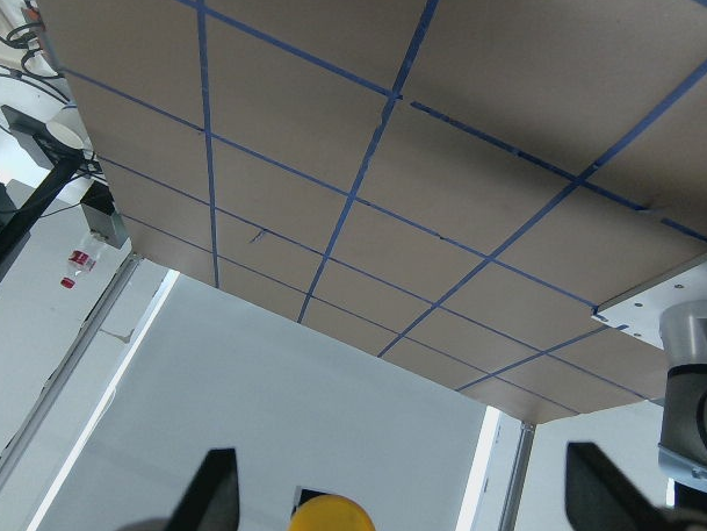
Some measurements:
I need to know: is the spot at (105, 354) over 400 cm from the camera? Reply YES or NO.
NO.
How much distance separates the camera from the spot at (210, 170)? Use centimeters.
91.8 cm.
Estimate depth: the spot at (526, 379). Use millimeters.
1246 mm.
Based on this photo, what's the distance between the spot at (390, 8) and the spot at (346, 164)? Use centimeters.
27.0 cm.
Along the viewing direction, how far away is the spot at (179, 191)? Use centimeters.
102.5 cm.
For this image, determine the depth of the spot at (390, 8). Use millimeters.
522 mm.
